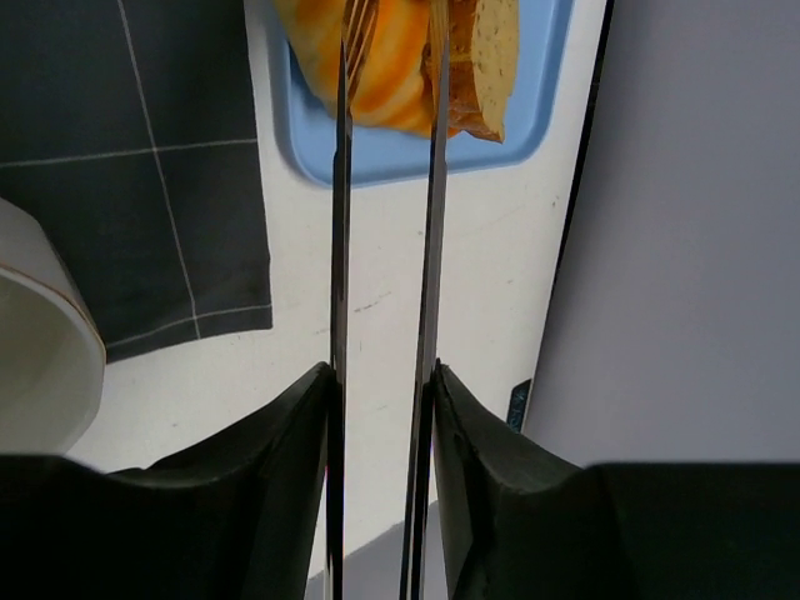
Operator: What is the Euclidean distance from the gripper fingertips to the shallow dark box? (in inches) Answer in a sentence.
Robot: I don't see the shallow dark box anywhere in the frame.
Operator: toast slice visible? Write 1 for yes and 0 for no.
Robot: 1
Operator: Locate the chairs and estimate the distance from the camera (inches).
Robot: I can't tell, because I don't see any chairs.
